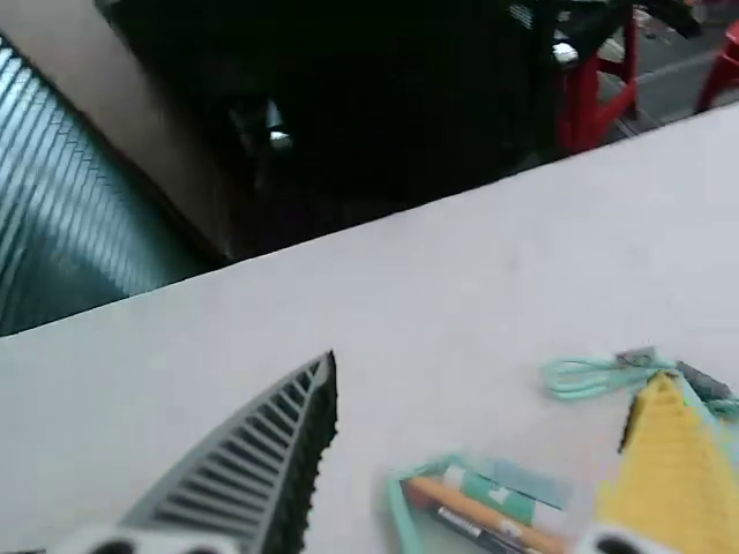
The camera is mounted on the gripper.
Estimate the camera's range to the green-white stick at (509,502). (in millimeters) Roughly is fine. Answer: 326 mm
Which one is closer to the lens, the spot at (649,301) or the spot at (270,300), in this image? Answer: the spot at (649,301)
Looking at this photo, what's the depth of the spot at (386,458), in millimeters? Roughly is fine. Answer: 368 mm
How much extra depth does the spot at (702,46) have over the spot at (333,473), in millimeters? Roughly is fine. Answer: 1270 mm
